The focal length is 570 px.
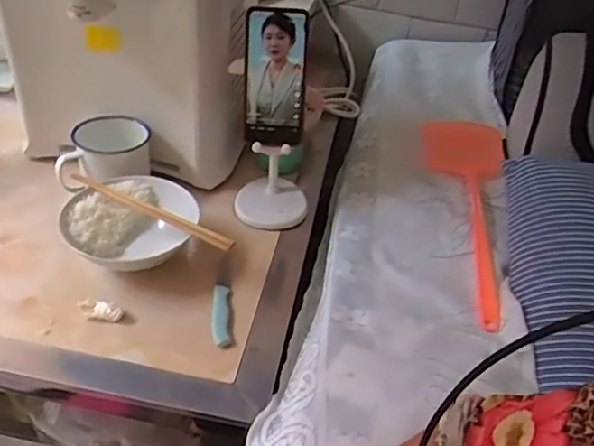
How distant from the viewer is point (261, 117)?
70.6cm

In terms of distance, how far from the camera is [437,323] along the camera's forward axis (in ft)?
2.063

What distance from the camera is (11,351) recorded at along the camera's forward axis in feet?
1.869

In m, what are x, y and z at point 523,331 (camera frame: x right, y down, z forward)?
(0.243, 0.117, 0.610)

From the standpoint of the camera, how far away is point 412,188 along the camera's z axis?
2.742 ft

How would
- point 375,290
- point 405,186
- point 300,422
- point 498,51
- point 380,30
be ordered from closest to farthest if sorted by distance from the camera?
1. point 300,422
2. point 375,290
3. point 405,186
4. point 498,51
5. point 380,30

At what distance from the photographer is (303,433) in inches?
19.53

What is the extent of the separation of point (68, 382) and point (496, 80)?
2.835 ft

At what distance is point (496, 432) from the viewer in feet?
1.307

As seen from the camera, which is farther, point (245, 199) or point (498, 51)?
point (498, 51)

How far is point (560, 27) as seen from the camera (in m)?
0.932

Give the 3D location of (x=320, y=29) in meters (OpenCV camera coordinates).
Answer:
(0.043, -0.366, 1.072)

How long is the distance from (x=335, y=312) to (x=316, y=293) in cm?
13.1

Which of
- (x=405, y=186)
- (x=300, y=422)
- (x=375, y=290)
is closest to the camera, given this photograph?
(x=300, y=422)

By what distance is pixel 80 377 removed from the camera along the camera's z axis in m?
0.553

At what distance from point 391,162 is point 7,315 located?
0.573 meters

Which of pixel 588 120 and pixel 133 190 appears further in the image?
pixel 588 120

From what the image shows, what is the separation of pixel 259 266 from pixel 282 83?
0.227m

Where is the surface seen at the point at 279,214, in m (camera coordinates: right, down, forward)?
(-0.024, -0.011, 0.758)

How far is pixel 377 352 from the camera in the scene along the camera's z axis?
0.571 m

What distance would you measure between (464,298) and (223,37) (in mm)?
438

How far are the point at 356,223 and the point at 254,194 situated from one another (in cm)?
14.5

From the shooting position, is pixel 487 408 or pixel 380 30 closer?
pixel 487 408
